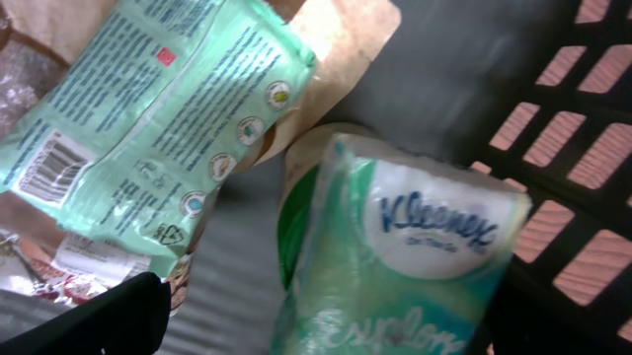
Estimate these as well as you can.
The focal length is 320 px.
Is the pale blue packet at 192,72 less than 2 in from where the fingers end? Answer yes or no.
no

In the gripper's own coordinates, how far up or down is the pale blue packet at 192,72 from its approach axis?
2.1 in up

